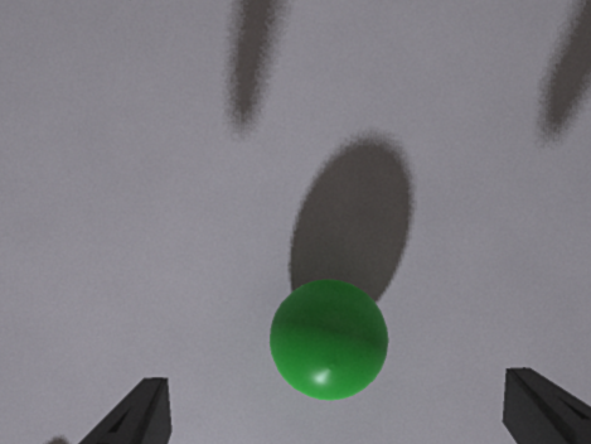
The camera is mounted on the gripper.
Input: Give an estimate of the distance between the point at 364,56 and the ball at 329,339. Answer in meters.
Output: 0.07 m
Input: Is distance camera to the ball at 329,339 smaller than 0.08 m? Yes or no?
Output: No
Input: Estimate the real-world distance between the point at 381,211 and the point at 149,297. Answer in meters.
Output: 0.07 m
